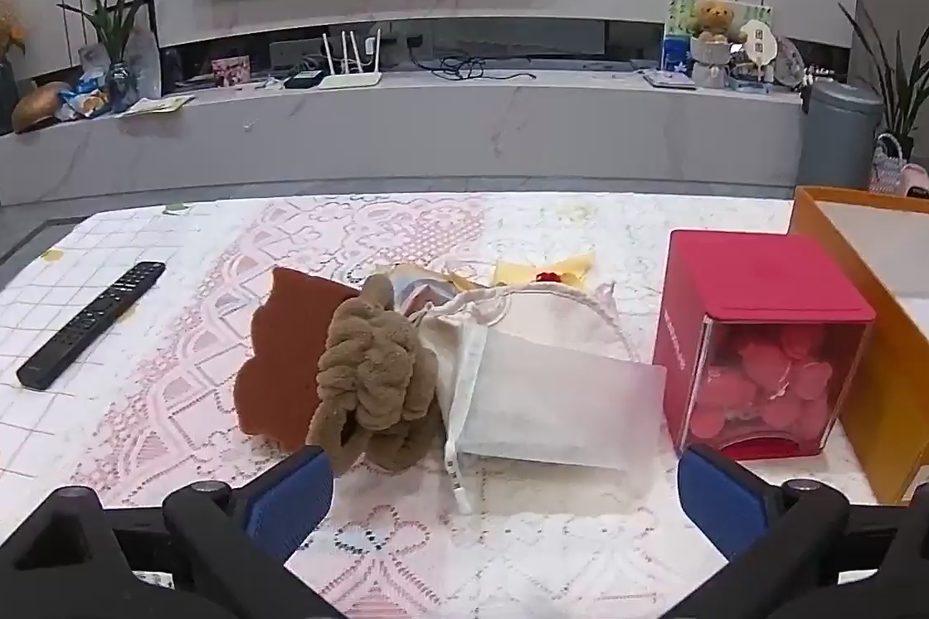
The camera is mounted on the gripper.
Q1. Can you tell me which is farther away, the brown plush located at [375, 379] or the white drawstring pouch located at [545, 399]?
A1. the white drawstring pouch

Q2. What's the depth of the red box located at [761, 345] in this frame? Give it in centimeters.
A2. 35.1 centimeters

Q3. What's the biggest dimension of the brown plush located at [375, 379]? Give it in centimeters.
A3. 12.2 centimeters

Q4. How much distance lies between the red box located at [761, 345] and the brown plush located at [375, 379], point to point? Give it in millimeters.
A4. 224 millimeters

